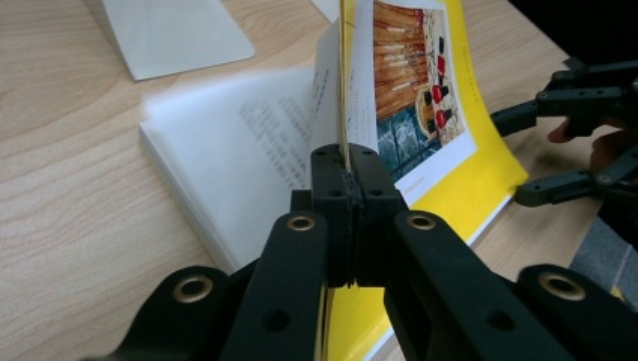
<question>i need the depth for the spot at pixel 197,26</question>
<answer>Approximately 21.8 centimeters</answer>
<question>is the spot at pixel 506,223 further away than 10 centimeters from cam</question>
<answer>Yes</answer>
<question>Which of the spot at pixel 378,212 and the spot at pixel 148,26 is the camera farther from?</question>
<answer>The spot at pixel 148,26</answer>
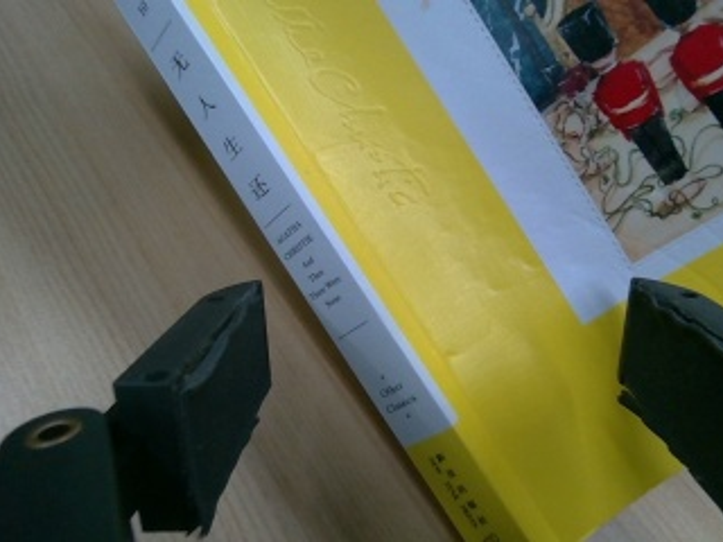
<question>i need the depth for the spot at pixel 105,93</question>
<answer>Approximately 20.1 centimeters</answer>
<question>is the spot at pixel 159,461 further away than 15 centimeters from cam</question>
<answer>No</answer>
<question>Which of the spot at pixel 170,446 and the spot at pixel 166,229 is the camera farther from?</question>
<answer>The spot at pixel 166,229</answer>
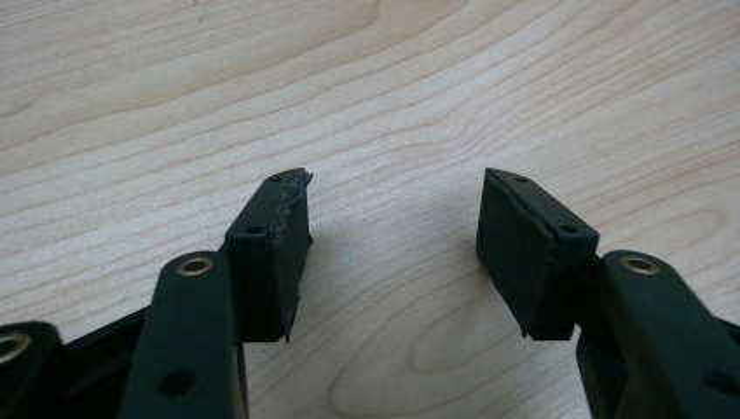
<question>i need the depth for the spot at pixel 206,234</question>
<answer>Approximately 10.8 centimeters</answer>
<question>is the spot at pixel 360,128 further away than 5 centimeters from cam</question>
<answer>Yes</answer>
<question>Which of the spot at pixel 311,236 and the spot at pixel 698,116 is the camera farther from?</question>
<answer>The spot at pixel 698,116</answer>
